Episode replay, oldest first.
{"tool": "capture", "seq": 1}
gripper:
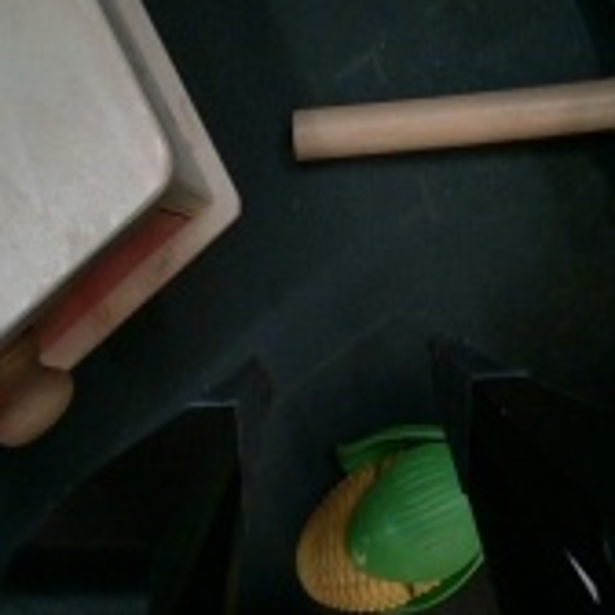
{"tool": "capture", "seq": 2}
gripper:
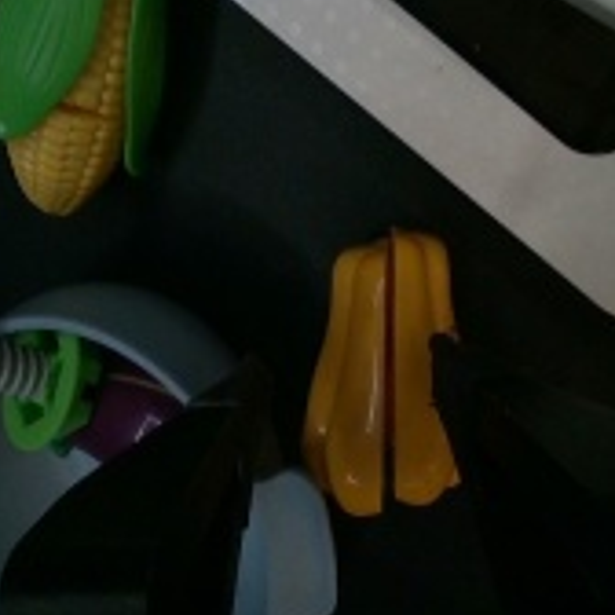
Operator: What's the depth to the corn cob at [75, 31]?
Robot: 0.144m.
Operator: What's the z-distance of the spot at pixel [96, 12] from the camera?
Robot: 0.144m.
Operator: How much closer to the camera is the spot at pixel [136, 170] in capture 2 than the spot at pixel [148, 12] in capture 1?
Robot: 0.035m.
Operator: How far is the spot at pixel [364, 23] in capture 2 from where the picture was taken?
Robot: 0.136m.
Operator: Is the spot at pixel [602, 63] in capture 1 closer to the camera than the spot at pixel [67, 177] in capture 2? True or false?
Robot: False.
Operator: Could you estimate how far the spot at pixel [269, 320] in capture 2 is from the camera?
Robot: 0.193m.
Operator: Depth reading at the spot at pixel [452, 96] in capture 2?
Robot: 0.137m.
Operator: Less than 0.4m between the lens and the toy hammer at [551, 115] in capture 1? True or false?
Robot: True.
